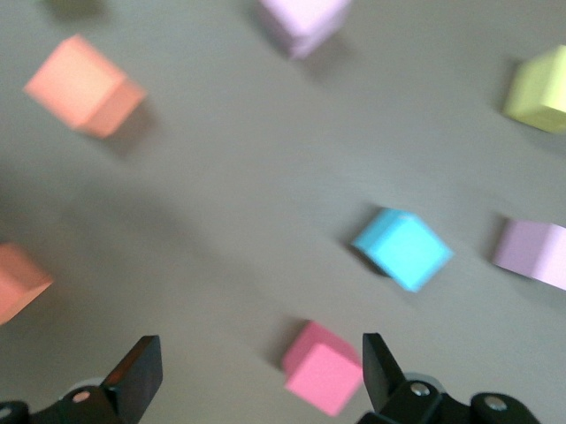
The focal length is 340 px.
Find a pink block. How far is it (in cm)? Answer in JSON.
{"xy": [321, 364], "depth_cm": 34.5}
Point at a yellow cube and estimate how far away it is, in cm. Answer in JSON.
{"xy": [537, 96], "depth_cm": 36.2}
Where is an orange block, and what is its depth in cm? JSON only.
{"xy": [80, 86], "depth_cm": 31.4}
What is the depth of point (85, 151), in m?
0.375
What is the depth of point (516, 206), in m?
0.411
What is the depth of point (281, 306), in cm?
39.9
